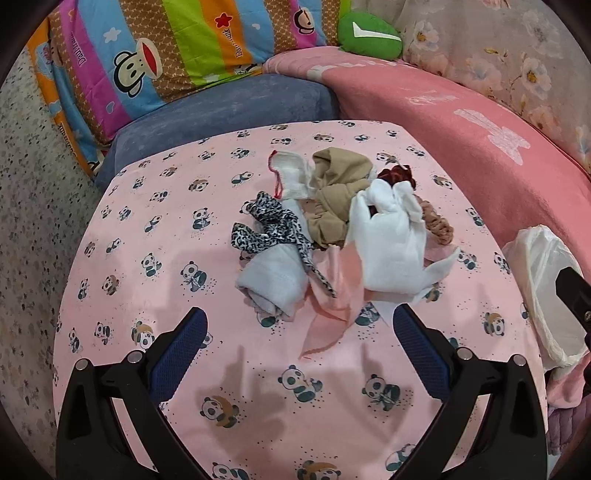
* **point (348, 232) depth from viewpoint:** 197 millimeters.
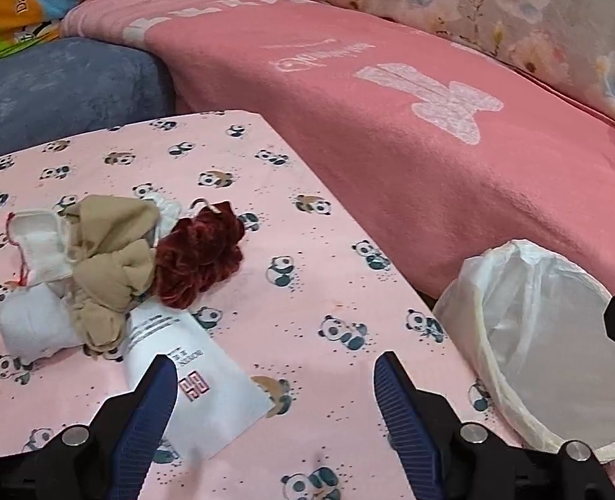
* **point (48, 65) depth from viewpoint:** 594 millimeters.
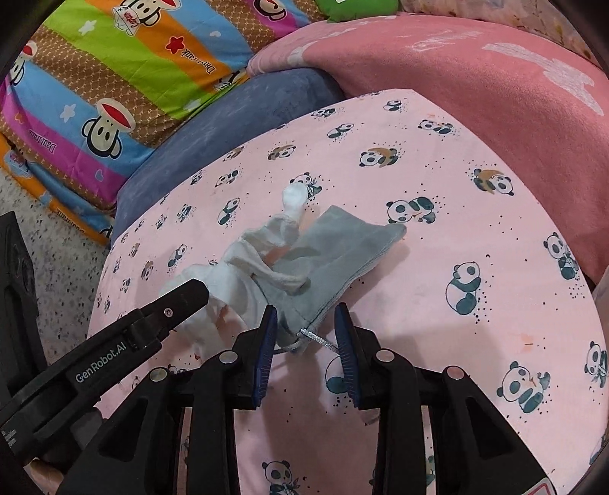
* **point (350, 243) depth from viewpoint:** 135 millimeters.
